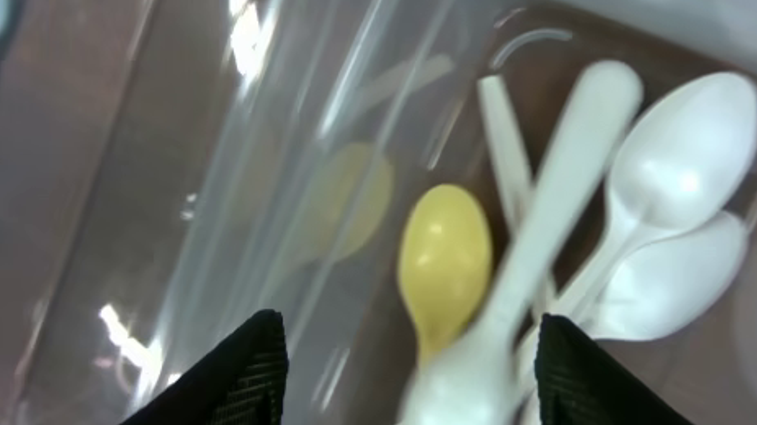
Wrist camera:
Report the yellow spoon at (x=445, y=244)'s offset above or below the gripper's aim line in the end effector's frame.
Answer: 4.1 cm down
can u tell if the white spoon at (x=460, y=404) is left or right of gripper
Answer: Right
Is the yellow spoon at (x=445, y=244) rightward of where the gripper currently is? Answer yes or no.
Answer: Yes
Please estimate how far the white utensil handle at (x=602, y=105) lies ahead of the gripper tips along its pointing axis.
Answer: Roughly 10.7 cm
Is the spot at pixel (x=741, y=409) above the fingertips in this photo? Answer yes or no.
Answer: No
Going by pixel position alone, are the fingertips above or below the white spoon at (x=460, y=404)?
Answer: Above
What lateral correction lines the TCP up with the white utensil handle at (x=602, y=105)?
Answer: 6.8 cm to the right
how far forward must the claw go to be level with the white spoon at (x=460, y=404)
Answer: Roughly 5.9 cm
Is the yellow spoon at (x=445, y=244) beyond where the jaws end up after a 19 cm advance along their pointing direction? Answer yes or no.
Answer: No
